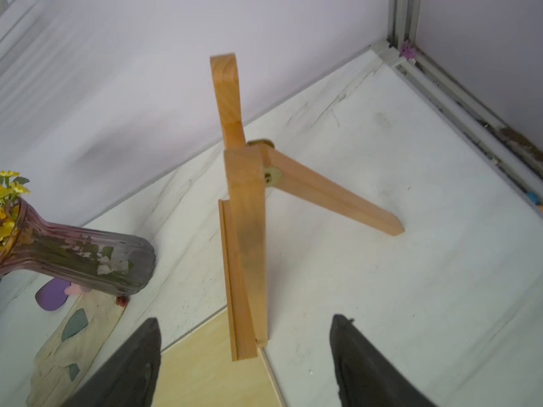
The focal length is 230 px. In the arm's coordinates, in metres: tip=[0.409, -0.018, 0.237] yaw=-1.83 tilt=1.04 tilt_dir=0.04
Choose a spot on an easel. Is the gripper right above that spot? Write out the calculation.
Easel: pixel (258, 167)
Spot straight below the gripper: (329, 333)
Gap right in the image ≈ 0.021 m (as if seen from straight overhead; perspective puts the point's pixel left of the landing spot)
Gap up in the image ≈ 0.050 m
Image right, in the arm's axes = (cos(yaw), sin(yaw)) = (cos(-1.83), sin(-1.83)) = (-0.256, -0.967)
Image up, in the arm's axes = (-sin(yaw), cos(yaw)) = (0.967, -0.256)
Move = gap right × image right + gap up × image up = 0.021 × (-0.256, -0.967) + 0.050 × (0.967, -0.256) = (0.043, -0.033) m
Goal = tip + move = (0.409, -0.018) + (0.043, -0.033) = (0.452, -0.051) m
Distance to move = √(0.043² + (-0.033)²) = 0.054 m
Lined up (within 0.02 m)? 0.054 ≥ 0.02, so no
